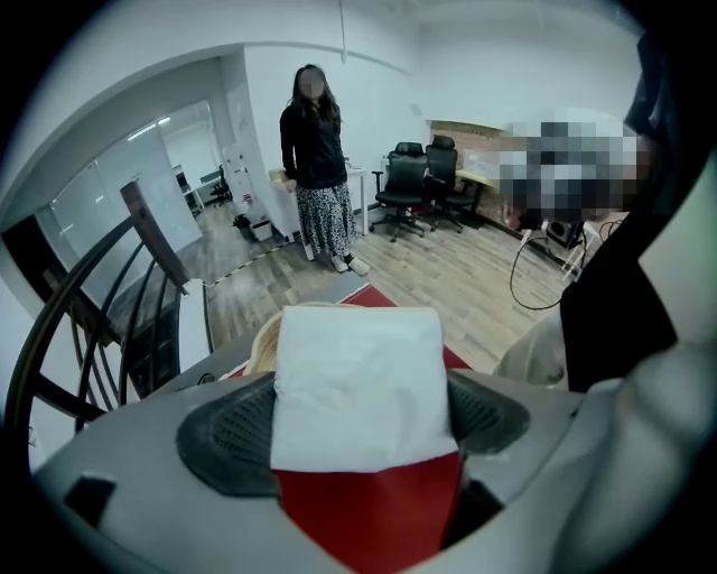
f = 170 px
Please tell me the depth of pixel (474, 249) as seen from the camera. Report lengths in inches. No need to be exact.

Maybe 72 in.

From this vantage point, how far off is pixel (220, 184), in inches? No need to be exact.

Pixel (220, 184) sits about 150 in away.

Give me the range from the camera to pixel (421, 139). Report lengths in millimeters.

2346 mm.

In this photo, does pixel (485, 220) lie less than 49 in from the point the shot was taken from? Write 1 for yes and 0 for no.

0

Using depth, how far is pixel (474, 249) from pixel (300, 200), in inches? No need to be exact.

approx 77 in

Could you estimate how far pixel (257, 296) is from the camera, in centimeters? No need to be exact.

Estimated at 143 cm.

